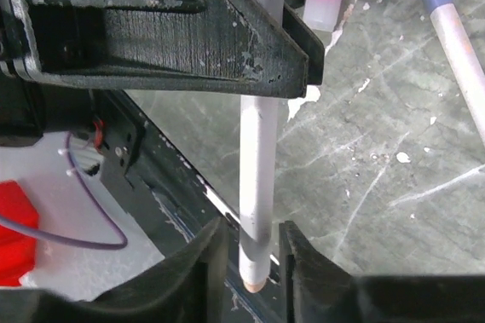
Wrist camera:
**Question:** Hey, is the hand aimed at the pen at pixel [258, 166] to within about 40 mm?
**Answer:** Yes.

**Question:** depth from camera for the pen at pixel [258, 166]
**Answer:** Around 130 mm.

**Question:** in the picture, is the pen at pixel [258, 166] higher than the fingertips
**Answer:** Yes.

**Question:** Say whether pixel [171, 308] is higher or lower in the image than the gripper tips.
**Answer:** Lower.

